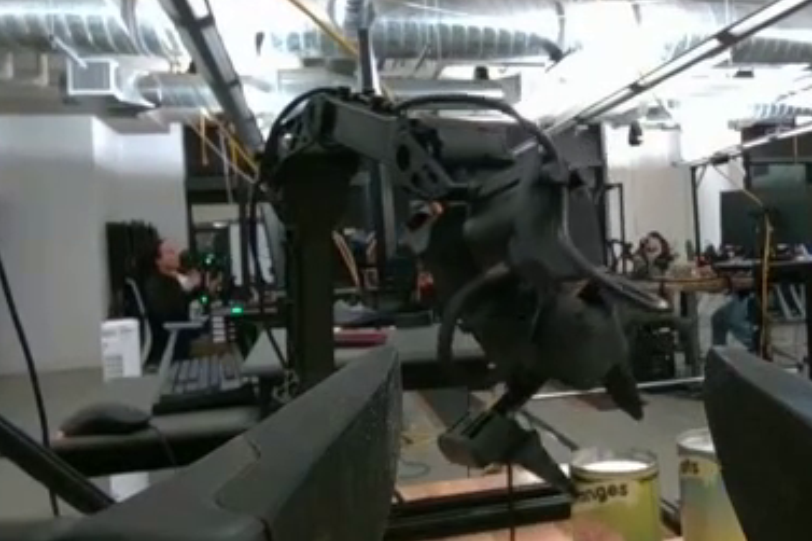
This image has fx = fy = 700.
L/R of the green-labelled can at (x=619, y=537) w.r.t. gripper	right
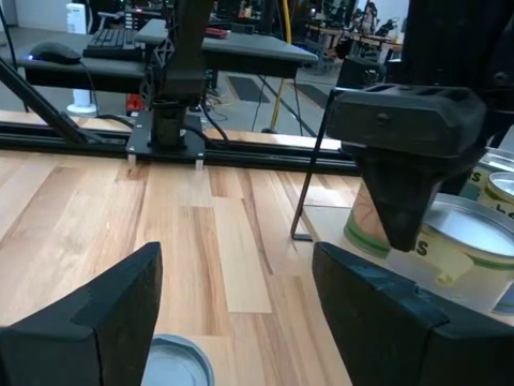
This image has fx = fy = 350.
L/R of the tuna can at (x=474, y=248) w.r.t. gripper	right
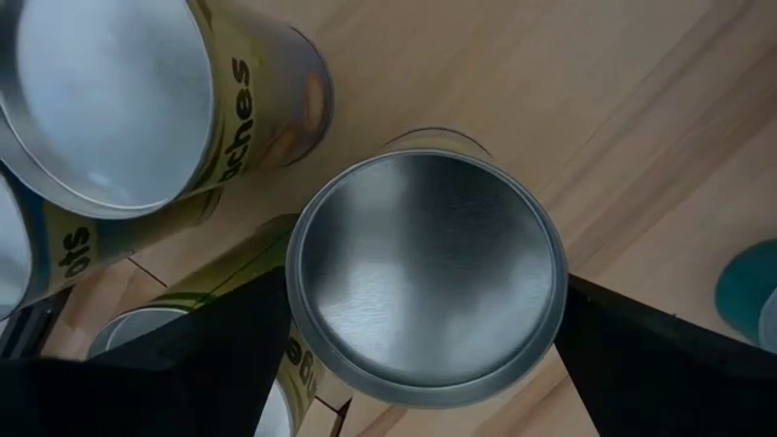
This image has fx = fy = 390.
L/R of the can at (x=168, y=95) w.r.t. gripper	left
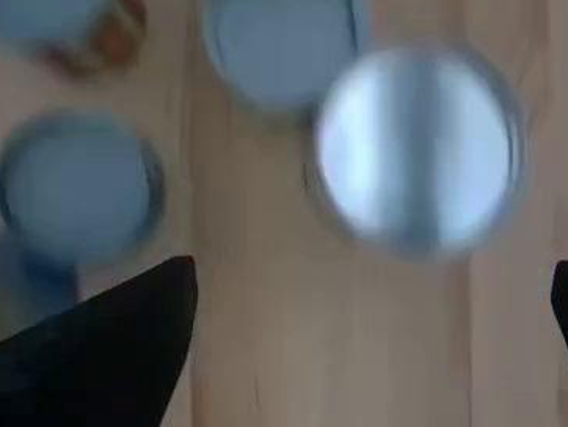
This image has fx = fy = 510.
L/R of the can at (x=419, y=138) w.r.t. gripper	right
